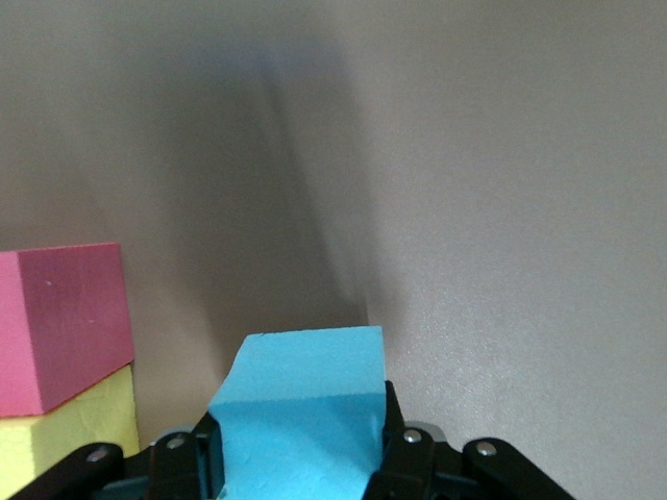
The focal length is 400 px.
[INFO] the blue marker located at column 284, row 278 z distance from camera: not in view
[INFO] lens-to-surface at column 439, row 44 distance: 7 inches
[INFO] pixel of the sky-blue cube: column 302, row 402
[INFO] depth reading for the surface at column 488, row 225: 7 inches
